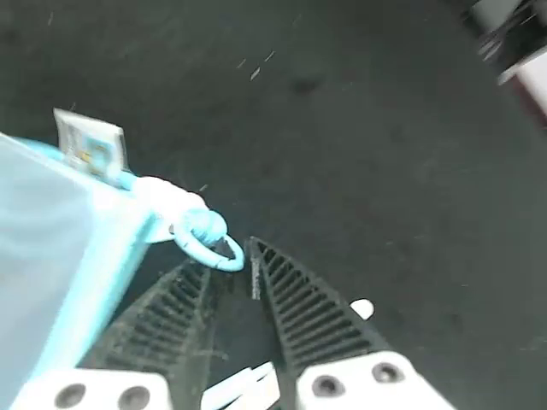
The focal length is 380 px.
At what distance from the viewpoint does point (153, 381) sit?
0.078 m

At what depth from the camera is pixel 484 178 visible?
29.4cm

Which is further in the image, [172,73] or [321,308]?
[172,73]

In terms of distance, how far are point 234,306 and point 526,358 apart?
213 mm

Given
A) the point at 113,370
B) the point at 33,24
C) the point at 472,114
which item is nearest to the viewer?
the point at 113,370

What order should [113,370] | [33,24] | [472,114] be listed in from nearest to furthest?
[113,370]
[33,24]
[472,114]

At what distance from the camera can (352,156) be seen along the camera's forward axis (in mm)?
255

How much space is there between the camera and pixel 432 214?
0.268 meters

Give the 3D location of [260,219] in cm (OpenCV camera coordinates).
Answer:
(-1.1, 0.8, 22.2)

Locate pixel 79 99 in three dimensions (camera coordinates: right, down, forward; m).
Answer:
(-0.104, -0.055, 0.201)

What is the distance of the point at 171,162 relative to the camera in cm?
21.0

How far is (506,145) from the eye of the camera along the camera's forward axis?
31.1 cm

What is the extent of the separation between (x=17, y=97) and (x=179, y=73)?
3.24 inches

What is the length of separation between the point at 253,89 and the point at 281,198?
7.1 centimetres

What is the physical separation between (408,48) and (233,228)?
200 millimetres

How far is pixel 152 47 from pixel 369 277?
0.187 metres

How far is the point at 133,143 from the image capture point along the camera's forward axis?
0.674 feet

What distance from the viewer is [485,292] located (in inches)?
10.57

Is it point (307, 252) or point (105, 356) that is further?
point (307, 252)

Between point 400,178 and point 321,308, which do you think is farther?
point 400,178

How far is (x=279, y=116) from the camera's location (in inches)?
9.52

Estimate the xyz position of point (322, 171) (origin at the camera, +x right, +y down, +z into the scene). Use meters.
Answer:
(0.027, -0.022, 0.244)

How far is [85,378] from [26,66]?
0.183 meters
